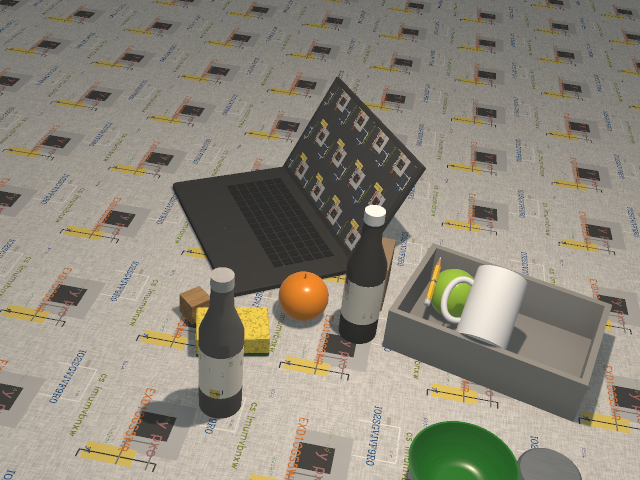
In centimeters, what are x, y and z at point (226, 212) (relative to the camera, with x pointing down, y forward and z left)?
(-5.1, 148.8, 17.3)

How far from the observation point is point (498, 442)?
1063mm

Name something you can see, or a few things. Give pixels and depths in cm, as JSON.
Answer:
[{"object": "mug", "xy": [488, 304], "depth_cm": 117.5}]

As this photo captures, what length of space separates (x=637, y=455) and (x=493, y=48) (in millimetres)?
1419

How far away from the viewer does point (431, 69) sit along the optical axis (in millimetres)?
2113

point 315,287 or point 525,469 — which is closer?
point 525,469

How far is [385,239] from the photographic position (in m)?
1.33

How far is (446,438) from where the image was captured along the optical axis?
42.63 inches

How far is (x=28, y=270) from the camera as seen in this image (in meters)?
1.33

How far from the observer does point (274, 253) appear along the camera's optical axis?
1.40 meters

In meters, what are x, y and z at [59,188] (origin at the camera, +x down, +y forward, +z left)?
(-0.098, 1.526, 0.493)

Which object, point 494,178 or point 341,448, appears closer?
point 341,448

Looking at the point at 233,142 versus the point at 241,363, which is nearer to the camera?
the point at 241,363

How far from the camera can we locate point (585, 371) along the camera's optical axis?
1.14 meters

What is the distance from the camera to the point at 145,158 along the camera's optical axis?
1638mm

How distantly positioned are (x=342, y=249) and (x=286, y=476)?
0.49m

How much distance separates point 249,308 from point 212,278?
0.26m

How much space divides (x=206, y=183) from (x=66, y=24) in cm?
87.6
